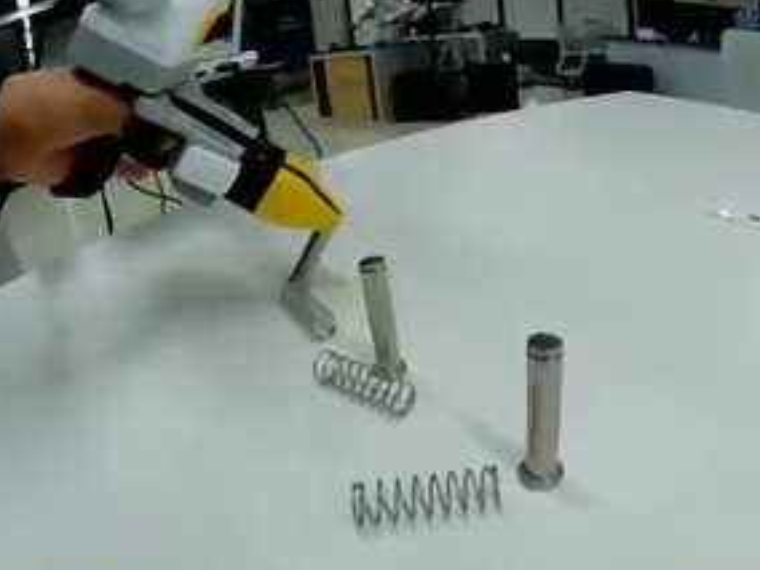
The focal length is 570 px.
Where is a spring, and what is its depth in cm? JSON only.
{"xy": [466, 491], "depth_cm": 19.9}
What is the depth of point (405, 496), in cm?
20.1
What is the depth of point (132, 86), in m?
0.244
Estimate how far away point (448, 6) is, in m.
4.528
